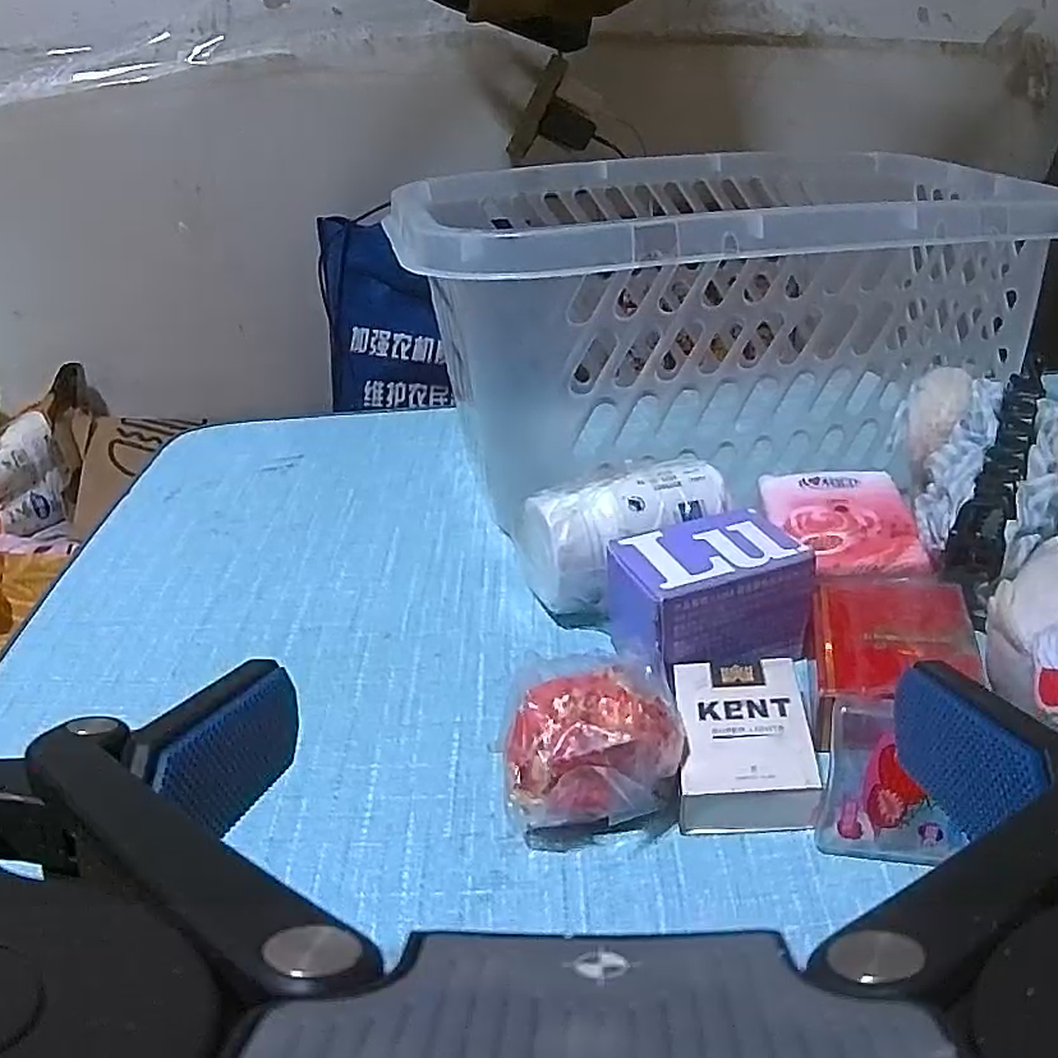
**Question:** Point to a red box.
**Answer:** (x=893, y=633)

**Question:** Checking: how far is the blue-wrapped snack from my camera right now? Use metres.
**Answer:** I don't see the blue-wrapped snack anywhere in the frame.

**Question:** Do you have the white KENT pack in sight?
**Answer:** yes

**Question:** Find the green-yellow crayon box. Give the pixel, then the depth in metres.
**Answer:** The camera can't see the green-yellow crayon box from here.

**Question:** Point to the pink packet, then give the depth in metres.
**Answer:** (x=842, y=524), 0.323 m

